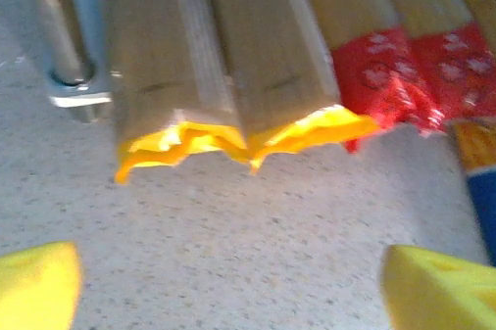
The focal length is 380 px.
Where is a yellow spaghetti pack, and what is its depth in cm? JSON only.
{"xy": [172, 96], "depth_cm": 23.3}
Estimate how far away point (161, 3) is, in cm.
25.9
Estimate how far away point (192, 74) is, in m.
0.24
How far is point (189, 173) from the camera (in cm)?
31.5
